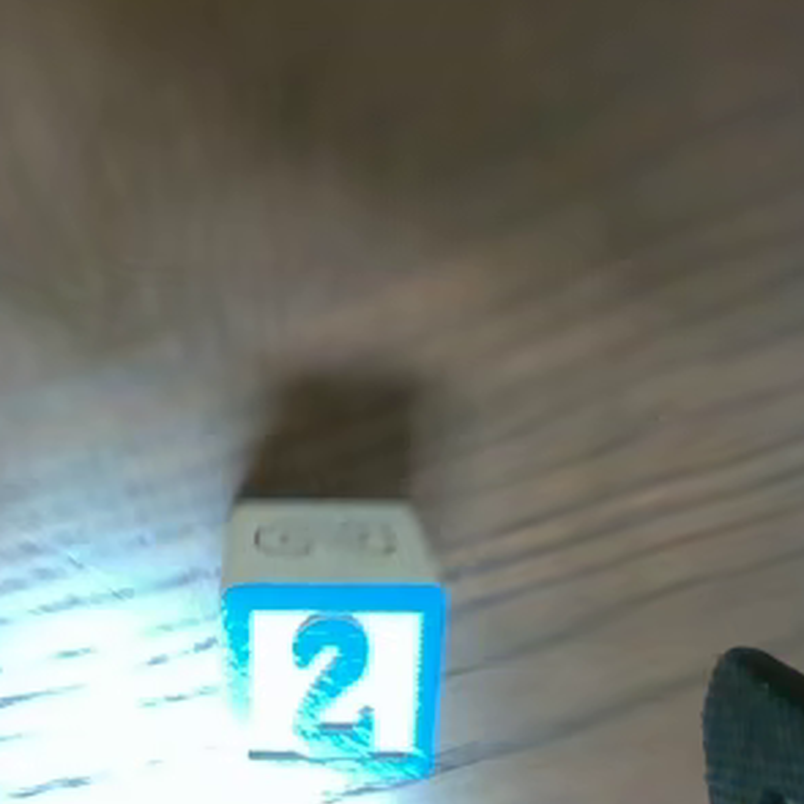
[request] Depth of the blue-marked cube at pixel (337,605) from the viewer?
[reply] 11.4 centimeters.
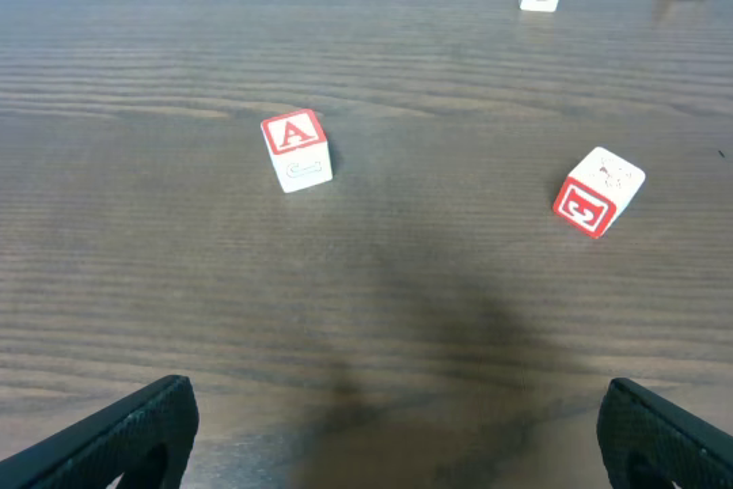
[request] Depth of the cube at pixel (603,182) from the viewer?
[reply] 22.1 centimeters.
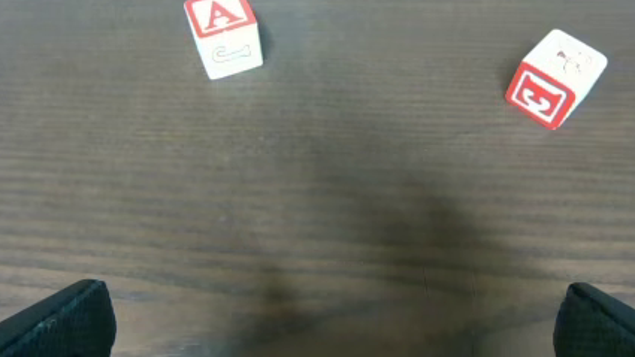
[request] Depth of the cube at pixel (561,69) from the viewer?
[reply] 22.1 centimeters.
